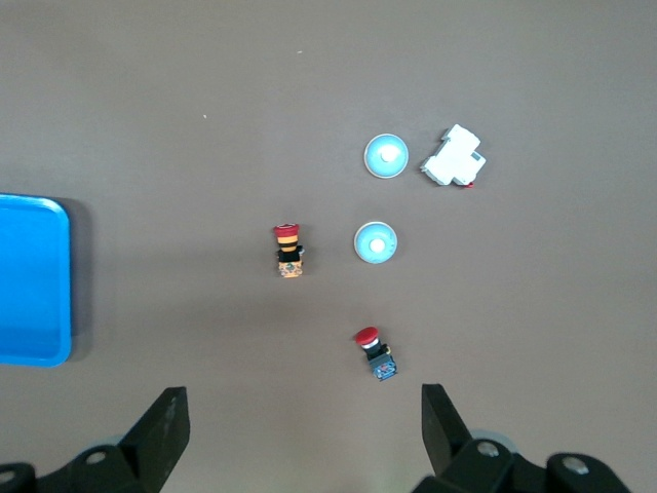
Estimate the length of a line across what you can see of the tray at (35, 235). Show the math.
Real size ≈ 26.0 cm
Opposite edges: (35, 197), (35, 365)
Size in the image = 365 - 197 = 168 px
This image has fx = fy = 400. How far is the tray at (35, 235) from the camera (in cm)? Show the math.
Depth = focal length * real size / size in the image = 400 * 26.0 / 168 = 61.9 cm
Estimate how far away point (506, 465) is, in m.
0.10
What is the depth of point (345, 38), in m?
0.57
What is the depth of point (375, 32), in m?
0.57
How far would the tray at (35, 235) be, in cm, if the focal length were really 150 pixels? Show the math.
Depth = focal length * real size / size in the image = 150 * 26.0 / 168 = 23.2 cm
